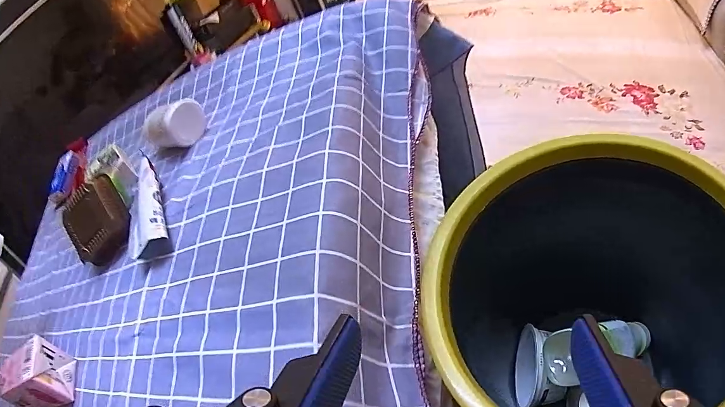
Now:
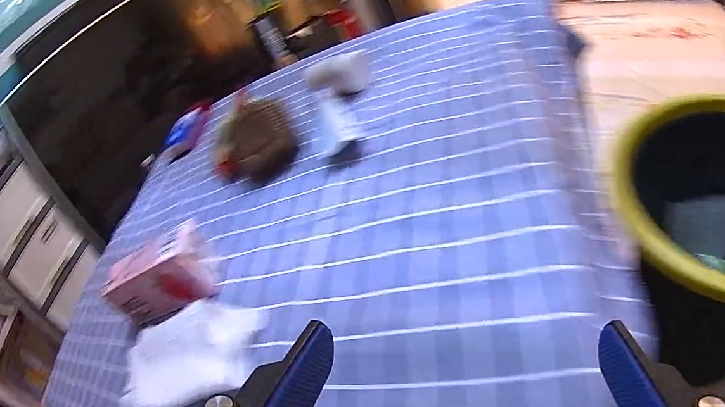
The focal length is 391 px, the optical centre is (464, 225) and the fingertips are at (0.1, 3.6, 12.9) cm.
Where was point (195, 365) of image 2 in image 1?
out of view
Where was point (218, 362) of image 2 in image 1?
out of view
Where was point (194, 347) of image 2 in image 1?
out of view
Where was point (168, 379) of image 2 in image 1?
out of view
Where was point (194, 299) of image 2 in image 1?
[60, 405]
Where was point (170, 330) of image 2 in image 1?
out of view
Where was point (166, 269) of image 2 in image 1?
[31, 385]
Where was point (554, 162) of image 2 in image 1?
[349, 276]
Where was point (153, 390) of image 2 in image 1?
out of view
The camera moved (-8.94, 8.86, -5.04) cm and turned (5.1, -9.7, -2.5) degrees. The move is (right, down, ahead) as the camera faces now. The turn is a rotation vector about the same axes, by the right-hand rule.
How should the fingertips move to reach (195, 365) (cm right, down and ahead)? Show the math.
In image 1: out of view, so can't triangulate
Depth by eye ~ 18.9 cm
Right of the camera ~ -16.8 cm
Down from the camera ~ 8.7 cm
From the fingertips = (right, down, depth) - fingertips = (-16.8, 8.7, 18.9) - (0.1, 3.6, 12.9) = (-16.9, 5.1, 6.0) cm
Is that point where the fingertips would close? no
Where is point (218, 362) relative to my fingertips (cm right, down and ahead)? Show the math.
In image 1: out of view, so can't triangulate
Depth by eye ~ 19.1 cm
Right of the camera ~ -14.9 cm
Down from the camera ~ 8.3 cm
From the fingertips = (right, down, depth) - fingertips = (-14.9, 8.3, 19.1) - (0.1, 3.6, 12.9) = (-15.0, 4.7, 6.2) cm
Is that point where the fingertips would close? no
